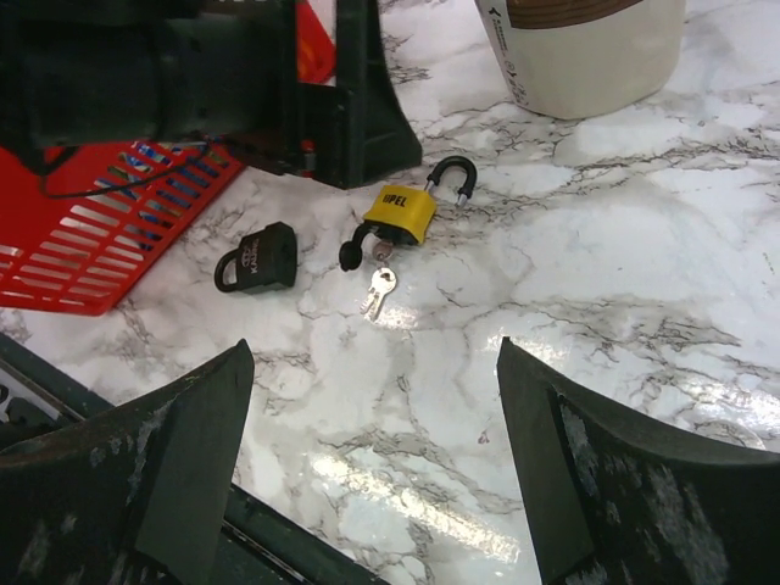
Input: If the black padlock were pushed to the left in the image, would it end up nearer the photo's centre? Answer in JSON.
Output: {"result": "no"}
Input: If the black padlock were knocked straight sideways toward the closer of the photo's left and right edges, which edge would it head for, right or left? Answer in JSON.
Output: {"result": "left"}
